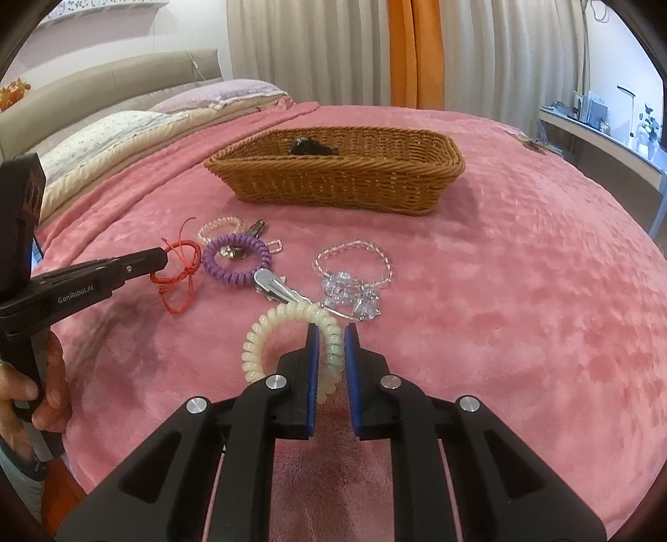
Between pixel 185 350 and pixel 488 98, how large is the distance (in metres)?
2.28

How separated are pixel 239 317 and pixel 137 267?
9.2 cm

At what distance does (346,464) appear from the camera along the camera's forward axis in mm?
91

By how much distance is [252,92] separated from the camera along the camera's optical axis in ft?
3.33

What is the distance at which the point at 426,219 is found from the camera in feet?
0.79

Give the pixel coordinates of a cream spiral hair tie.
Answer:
(288, 346)

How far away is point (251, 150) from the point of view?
1.106ft

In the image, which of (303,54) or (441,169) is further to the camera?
(303,54)

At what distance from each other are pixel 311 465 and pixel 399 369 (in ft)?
0.22

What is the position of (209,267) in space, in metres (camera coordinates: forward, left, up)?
(0.183, 0.095, 0.003)

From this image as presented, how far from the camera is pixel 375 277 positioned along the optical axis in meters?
0.19

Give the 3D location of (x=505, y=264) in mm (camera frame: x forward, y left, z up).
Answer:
(181, -145, 5)

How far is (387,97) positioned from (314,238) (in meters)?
1.98

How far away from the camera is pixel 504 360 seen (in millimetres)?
119

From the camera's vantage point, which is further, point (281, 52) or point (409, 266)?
point (281, 52)

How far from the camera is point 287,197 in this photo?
0.927ft

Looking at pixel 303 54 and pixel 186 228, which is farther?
pixel 303 54

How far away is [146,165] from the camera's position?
20.15 inches
